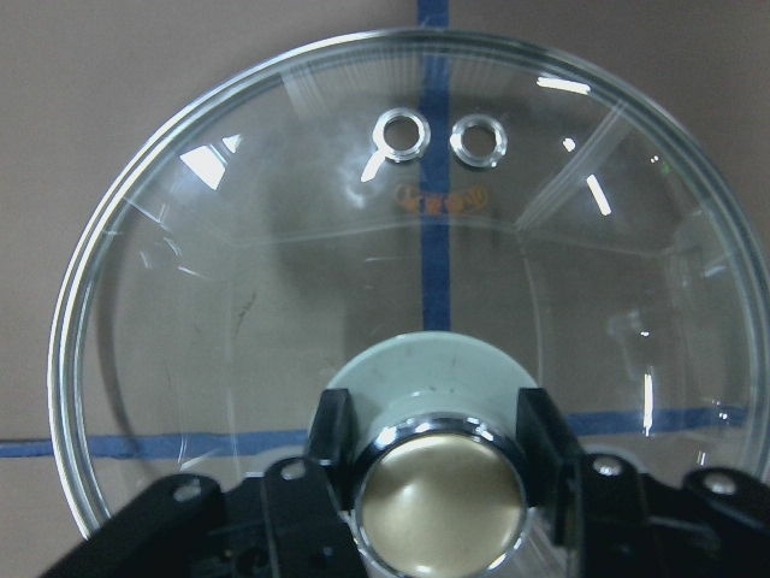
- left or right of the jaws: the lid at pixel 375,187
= left
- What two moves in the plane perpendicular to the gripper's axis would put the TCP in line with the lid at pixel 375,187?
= Left: 2.0 centimeters and up: 6.4 centimeters
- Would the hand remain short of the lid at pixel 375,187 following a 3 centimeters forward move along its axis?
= Yep
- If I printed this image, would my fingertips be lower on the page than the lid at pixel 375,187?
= Yep
